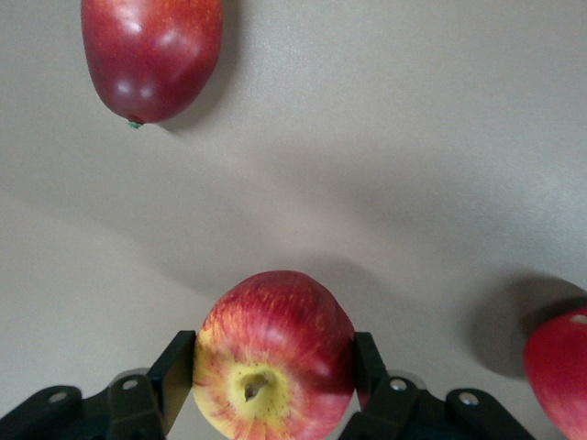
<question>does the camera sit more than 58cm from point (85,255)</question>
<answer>No</answer>
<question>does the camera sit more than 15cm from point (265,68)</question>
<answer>Yes</answer>
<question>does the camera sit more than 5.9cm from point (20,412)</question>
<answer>Yes</answer>
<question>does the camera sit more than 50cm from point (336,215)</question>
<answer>No</answer>
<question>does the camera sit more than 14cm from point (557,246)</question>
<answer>Yes</answer>
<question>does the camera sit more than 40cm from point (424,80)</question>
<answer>No</answer>
